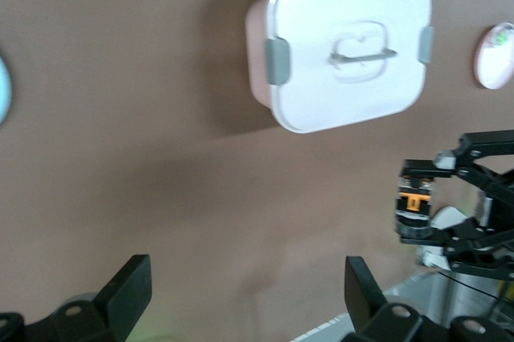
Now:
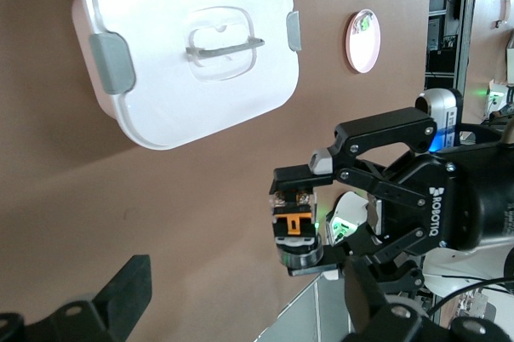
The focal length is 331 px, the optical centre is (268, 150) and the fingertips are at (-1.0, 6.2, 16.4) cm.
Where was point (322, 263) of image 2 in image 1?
[429, 238]
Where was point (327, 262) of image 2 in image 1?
[433, 239]
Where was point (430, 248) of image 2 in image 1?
out of view
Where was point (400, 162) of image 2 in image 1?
[513, 171]
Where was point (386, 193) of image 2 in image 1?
[497, 192]
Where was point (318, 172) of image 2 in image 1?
[441, 166]
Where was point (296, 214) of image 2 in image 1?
[417, 195]
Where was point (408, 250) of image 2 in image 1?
[508, 245]
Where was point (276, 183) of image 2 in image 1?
[405, 169]
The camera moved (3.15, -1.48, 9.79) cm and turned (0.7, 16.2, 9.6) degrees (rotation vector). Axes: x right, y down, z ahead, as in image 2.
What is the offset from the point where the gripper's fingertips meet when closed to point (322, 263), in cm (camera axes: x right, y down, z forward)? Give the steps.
In image 1: (429, 238)
Lens distortion: small
With the camera's turn undone = (429, 238) rotated by (-0.7, -16.2, -9.6) degrees = (337, 216)
Parallax in y = 216 - 263 = -47 px
Pixels from centre = 216 - 150 = 66 px
Depth = (focal length · move down - pixels from centre · move ahead) / parallax = (331 · (-1.48) - 66 · 9.79) / (-47) = (-489.88 - 646.14) / (-47) = -1136.02 / (-47) = 24.2 cm
Right of the camera = (x - centre x) · depth / focal length = (322 - 268) · 24.2 / 331 = 3.9 cm
Down from the camera = (y - centre y) · depth / focal length = (263 - 150) · 24.2 / 331 = 8.3 cm
From the fingertips = (right, down, depth) - fingertips = (3.9, 8.3, 24.2) - (-1.0, 6.2, 16.4) = (4.9, 2.1, 7.8) cm
Between the fingers? no
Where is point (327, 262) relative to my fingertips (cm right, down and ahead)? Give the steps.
In image 1: (433, 239)
Lens distortion: small
With the camera's turn undone = (433, 239) rotated by (-0.7, -16.2, -9.6) degrees = (340, 216)
Parallax in y = 216 - 262 = -46 px
Pixels from centre = 216 - 150 = 66 px
Depth = (focal length · move down - pixels from centre · move ahead) / parallax = (331 · (-1.48) - 66 · 9.79) / (-46) = (-489.88 - 646.14) / (-46) = -1136.02 / (-46) = 24.7 cm
Right of the camera = (x - centre x) · depth / focal length = (327 - 268) · 24.7 / 331 = 4.4 cm
Down from the camera = (y - centre y) · depth / focal length = (262 - 150) · 24.7 / 331 = 8.4 cm
From the fingertips = (right, down, depth) - fingertips = (4.4, 8.4, 24.7) - (-1.0, 6.2, 16.4) = (5.4, 2.2, 8.3) cm
Between the fingers? no
